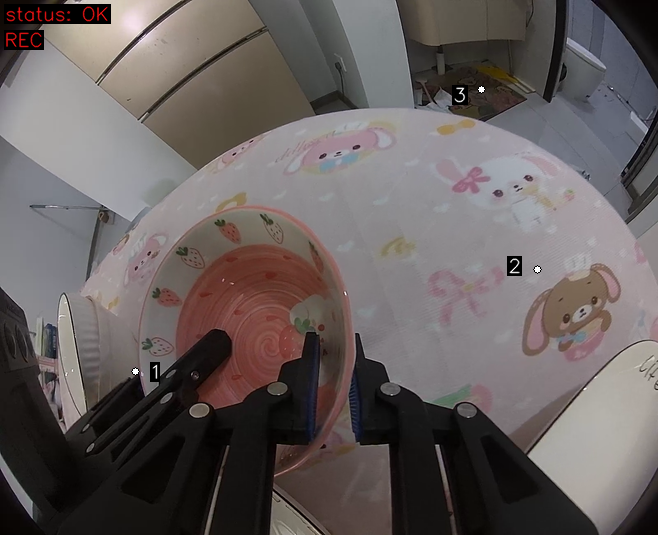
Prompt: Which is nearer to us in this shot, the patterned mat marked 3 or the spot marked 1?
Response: the spot marked 1

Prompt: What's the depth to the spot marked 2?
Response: 11.1 centimeters

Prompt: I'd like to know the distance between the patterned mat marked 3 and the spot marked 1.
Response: 181.1 centimeters

